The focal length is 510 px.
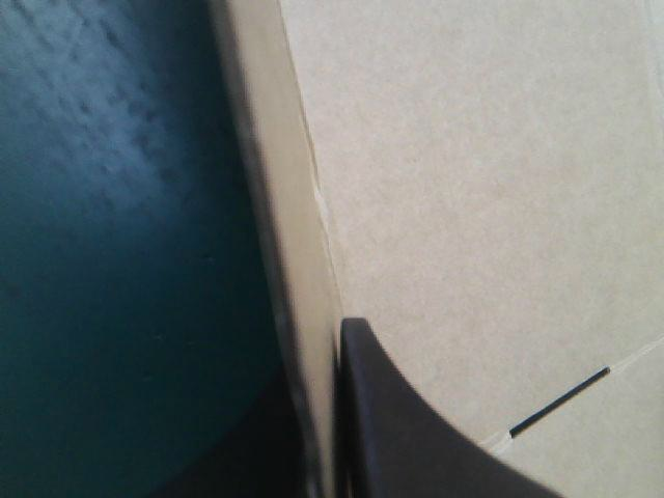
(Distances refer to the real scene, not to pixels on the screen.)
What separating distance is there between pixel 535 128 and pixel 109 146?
6.47 inches

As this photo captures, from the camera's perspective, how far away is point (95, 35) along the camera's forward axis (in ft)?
0.548

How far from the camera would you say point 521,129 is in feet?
0.695

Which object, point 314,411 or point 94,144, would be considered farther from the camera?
point 94,144

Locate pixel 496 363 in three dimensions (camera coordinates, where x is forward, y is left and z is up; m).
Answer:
(0.208, -0.068, -0.057)

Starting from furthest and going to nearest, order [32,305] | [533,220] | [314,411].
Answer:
1. [533,220]
2. [32,305]
3. [314,411]

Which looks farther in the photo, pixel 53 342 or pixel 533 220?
pixel 533 220

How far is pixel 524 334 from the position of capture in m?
0.212

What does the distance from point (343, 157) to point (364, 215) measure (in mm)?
23

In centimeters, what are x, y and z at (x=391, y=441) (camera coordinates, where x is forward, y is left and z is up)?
(7.0, -0.9, -3.0)

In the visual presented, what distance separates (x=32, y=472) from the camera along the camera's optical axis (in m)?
0.163

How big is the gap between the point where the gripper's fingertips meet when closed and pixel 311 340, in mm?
18

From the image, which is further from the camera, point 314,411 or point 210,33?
point 210,33

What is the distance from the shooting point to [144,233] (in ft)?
0.564

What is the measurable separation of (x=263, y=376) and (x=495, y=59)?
0.503 feet

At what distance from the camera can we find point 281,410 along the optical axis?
8.0 centimetres

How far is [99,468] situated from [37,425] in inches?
0.94

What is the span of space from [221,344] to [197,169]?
0.204 ft

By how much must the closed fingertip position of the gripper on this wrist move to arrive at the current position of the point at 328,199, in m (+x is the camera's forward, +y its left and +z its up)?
(0.066, 0.001, 0.040)

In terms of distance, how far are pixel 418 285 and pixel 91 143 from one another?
0.411ft

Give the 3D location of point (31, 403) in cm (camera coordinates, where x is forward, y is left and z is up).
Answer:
(16.3, 9.3, -5.7)

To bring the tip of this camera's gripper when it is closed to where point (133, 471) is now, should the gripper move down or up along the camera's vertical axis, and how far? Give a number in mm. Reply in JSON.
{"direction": "down", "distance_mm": 51}

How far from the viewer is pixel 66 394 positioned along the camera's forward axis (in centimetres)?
16.6

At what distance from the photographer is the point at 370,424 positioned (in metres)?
0.075

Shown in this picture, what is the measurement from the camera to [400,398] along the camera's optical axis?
0.082m

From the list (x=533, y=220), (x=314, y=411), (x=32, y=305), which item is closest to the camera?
(x=314, y=411)

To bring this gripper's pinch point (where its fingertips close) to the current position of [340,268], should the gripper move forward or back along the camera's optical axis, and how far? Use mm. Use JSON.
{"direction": "forward", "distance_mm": 67}
